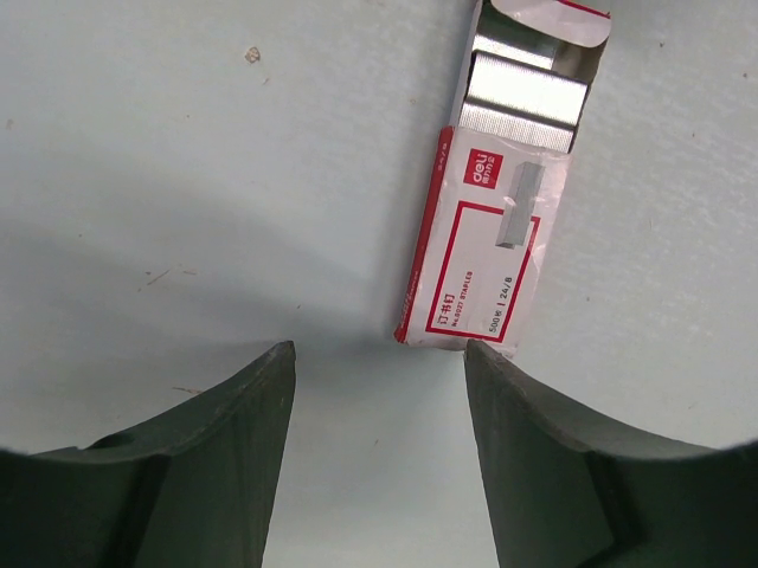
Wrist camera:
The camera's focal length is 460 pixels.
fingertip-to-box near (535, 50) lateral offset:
right by 5 cm
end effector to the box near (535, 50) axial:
6 cm
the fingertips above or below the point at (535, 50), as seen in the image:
below
